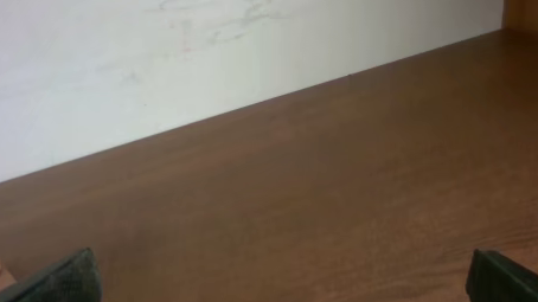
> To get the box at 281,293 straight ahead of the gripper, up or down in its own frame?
The gripper should go down.
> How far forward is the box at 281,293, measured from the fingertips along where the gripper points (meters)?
Something like 0.149 m.
